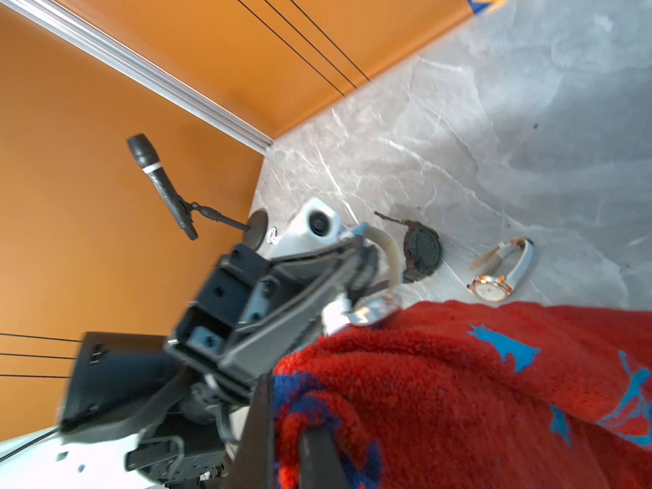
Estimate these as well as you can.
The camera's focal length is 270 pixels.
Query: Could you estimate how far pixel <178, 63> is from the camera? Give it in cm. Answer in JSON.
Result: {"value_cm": 63.3}
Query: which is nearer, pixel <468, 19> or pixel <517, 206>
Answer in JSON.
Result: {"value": "pixel <517, 206>"}
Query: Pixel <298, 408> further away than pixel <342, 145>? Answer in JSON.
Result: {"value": false}
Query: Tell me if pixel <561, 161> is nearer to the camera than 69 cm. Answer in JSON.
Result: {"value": true}
